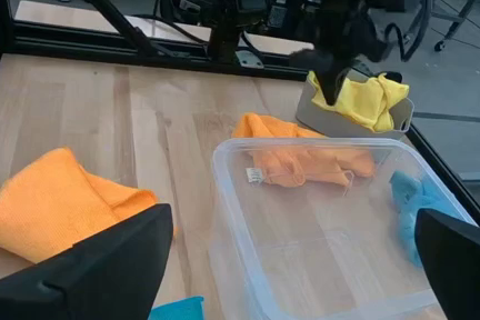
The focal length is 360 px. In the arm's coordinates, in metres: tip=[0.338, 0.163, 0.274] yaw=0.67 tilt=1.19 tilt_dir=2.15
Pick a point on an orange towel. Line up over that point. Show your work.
Orange towel: at (58, 205)
Where the gripper would land: below the image
Offset right in the image ≈ -0.170 m
Offset up in the image ≈ 0.163 m
Image right, in the arm's axes = (cos(yaw), sin(yaw)) = (cos(0.67), sin(0.67)) = (0.784, 0.621)
Image up, in the arm's axes = (-sin(yaw), cos(yaw)) = (-0.621, 0.784)
Move = offset right × image right + offset up × image up = -0.170 × (0.784, 0.621) + 0.163 × (-0.621, 0.784) = (-0.235, 0.022) m
Target = tip + move = (0.338, 0.163) + (-0.235, 0.022) = (0.103, 0.185) m
Distance to move = √((-0.235)² + 0.022²) = 0.236 m
Lined up to begin with (within 0.02 m)? 0.236 ≥ 0.02, so no
